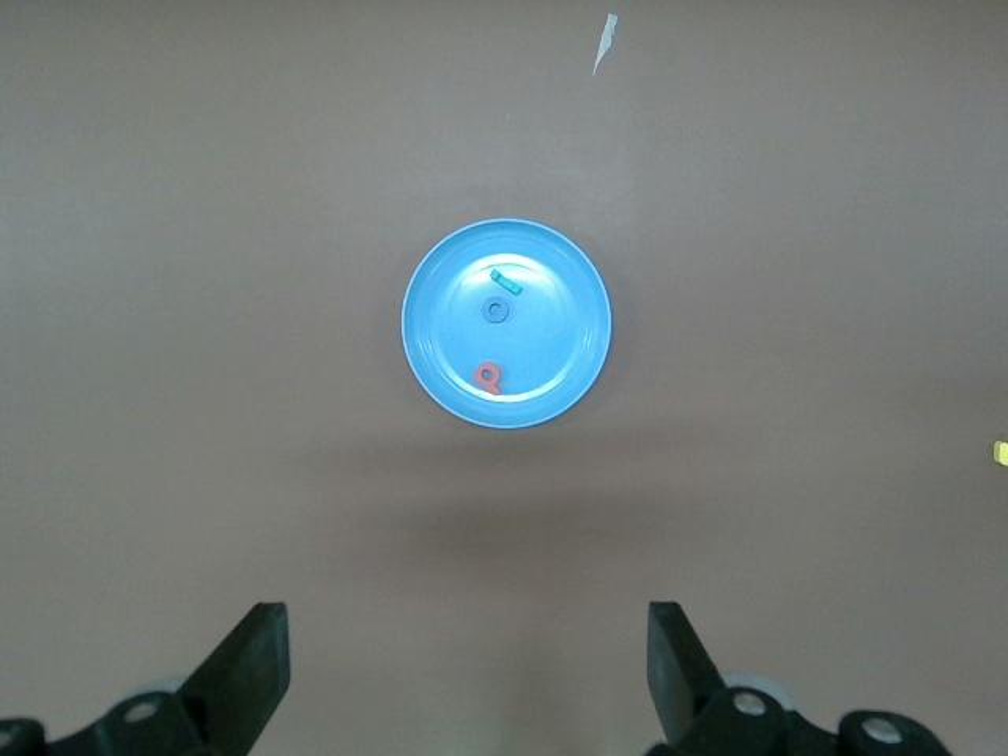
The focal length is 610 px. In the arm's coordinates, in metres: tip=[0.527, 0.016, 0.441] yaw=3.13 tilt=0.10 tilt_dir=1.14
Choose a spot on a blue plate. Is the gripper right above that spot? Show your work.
Blue plate: pixel (506, 307)
Where the gripper would land: (516, 369)
Offset right in the picture: about -0.009 m
Offset up in the picture: about 0.060 m
Picture right, in the arm's axes = (cos(yaw), sin(yaw)) = (cos(3.13), sin(3.13)) = (-1.000, 0.012)
Picture up, in the arm's axes = (-sin(yaw), cos(yaw)) = (-0.012, -1.000)
Move = offset right * picture right + offset up * picture up = -0.009 * (-1.000, 0.012) + 0.060 * (-0.012, -1.000) = (0.008, -0.060) m
Goal = tip + move = (0.527, 0.016) + (0.008, -0.060) = (0.535, -0.044) m
Distance to move = sqrt(0.008^2 + (-0.060)^2) = 0.061 m
Lined up (within 0.02 m)? 0.061 >= 0.02, so no
